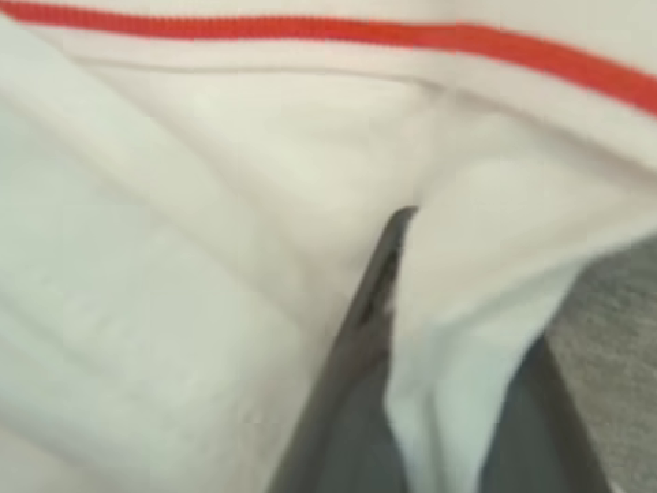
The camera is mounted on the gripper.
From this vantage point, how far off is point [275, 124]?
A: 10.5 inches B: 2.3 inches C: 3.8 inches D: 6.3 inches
C: 3.8 inches
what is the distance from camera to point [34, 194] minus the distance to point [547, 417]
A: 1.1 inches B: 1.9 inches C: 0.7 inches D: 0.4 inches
A: 1.1 inches
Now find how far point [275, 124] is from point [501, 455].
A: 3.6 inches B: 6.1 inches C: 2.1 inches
C: 2.1 inches
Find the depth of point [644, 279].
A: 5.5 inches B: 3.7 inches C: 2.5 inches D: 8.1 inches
B: 3.7 inches
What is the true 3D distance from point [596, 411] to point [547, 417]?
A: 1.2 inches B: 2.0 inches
A: 1.2 inches
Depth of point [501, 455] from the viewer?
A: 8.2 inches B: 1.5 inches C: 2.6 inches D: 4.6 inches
C: 2.6 inches
